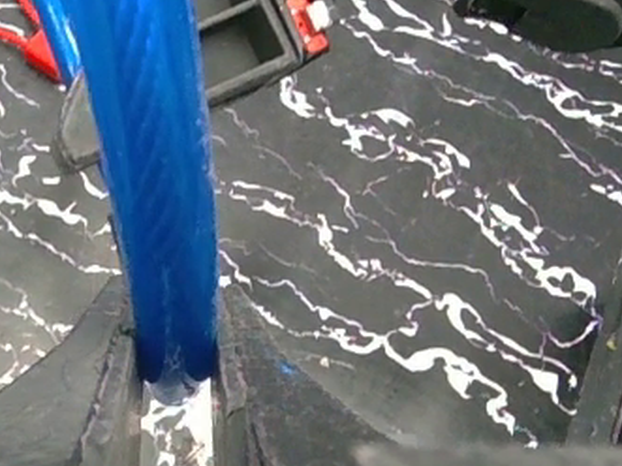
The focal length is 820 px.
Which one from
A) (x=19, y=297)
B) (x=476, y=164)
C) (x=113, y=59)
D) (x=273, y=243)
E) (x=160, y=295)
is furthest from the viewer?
(x=476, y=164)

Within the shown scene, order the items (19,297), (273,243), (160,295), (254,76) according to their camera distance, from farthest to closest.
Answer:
(273,243), (19,297), (254,76), (160,295)

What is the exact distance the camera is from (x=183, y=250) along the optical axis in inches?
3.87

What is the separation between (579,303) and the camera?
60.7 centimetres

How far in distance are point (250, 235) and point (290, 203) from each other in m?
0.039

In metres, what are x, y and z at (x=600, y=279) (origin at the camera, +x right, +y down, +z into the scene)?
(0.205, 0.032, 0.621)

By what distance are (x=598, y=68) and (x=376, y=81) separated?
0.201 meters

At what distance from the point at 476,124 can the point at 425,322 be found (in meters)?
0.172

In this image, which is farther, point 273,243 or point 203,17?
point 273,243

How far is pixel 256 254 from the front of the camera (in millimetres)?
546

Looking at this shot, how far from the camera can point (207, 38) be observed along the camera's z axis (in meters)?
0.266

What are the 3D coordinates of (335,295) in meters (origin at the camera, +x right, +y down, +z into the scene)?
(0.014, 0.041, 0.552)

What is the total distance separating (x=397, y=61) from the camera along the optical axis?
649 mm

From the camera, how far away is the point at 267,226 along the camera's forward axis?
558mm

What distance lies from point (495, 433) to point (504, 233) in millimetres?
144

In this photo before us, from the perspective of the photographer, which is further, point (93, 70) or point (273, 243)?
point (273, 243)

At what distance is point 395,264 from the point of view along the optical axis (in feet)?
1.887

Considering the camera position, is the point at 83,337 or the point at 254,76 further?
the point at 254,76

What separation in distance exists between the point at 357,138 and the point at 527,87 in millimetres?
159

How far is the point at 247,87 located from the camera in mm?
267

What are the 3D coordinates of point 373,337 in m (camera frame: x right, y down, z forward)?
(0.038, 0.068, 0.548)

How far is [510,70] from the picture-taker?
67.8 cm

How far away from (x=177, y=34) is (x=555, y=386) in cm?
53.5
